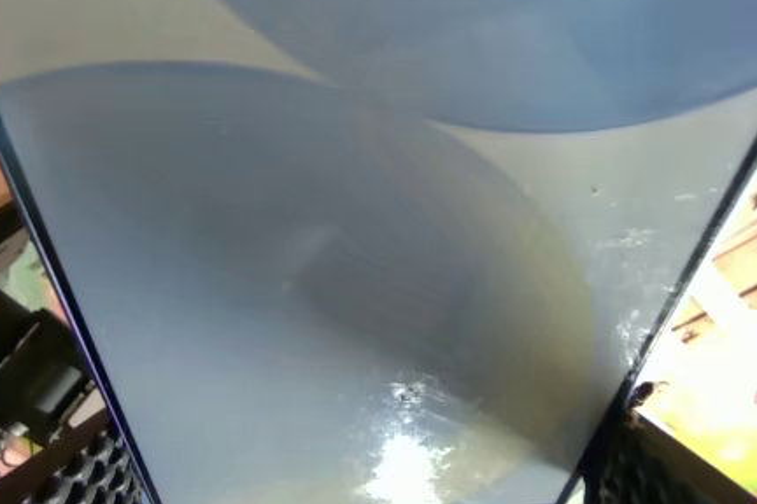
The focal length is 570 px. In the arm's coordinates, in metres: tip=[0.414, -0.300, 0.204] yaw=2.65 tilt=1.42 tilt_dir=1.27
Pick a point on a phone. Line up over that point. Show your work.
Phone: pixel (382, 137)
Where the gripper would land: (333, 434)
Gap right in the picture ≈ 0.043 m
Gap up in the picture ≈ 0.022 m
Picture right, in the arm's axes = (cos(yaw), sin(yaw)) = (cos(2.65), sin(2.65)) = (-0.882, 0.472)
Picture up, in the arm's axes = (-sin(yaw), cos(yaw)) = (-0.472, -0.882)
Move = gap right × picture right + gap up × picture up = 0.043 × (-0.882, 0.472) + 0.022 × (-0.472, -0.882) = (-0.048, 0.001) m
New position = tip + move = (0.414, -0.300) + (-0.048, 0.001) = (0.366, -0.299) m
Distance to move = √((-0.048)² + 0.001²) = 0.048 m
Lined up before the move (within 0.02 m)? 0.048 ≥ 0.02, so no
